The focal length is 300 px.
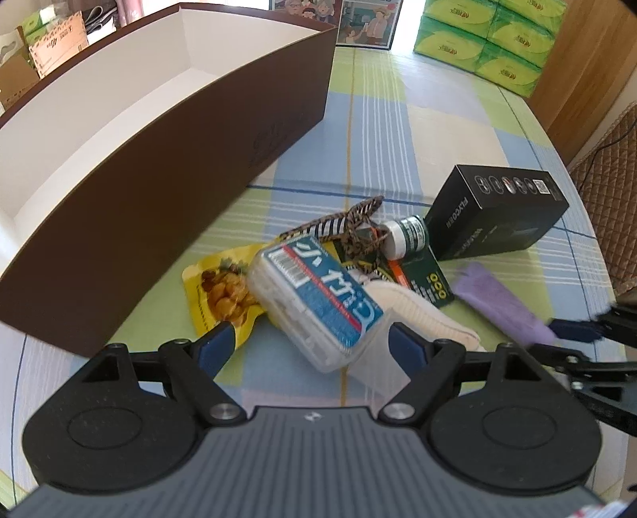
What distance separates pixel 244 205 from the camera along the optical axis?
0.258m

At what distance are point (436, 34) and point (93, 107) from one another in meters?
0.569

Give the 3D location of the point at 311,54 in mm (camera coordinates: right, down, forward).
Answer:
(-1, -172, 216)

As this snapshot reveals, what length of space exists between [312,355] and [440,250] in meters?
0.145

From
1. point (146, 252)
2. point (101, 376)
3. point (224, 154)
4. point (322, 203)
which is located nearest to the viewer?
point (101, 376)

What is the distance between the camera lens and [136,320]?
19.7 centimetres

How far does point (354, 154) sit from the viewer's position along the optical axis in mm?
296

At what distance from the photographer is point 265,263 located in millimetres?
173

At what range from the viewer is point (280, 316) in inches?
6.96

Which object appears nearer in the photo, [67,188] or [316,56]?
[316,56]

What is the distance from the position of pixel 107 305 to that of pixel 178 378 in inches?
5.62

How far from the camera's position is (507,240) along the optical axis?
22.8 centimetres

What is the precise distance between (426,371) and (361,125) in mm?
305

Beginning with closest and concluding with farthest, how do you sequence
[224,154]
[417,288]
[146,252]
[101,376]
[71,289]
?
1. [101,376]
2. [71,289]
3. [146,252]
4. [224,154]
5. [417,288]

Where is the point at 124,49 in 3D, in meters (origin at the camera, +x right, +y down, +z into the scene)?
(-0.235, -0.253, 0.246)

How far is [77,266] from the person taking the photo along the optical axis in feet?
0.426

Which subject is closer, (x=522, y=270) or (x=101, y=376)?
(x=101, y=376)

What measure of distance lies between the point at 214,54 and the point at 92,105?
0.576 ft

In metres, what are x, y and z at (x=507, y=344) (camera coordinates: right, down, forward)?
(0.069, 0.032, 0.086)

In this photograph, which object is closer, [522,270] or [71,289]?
[71,289]

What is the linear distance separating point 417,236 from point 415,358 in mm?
134

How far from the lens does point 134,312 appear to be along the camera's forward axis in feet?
0.653

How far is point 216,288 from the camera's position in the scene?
20.1 cm
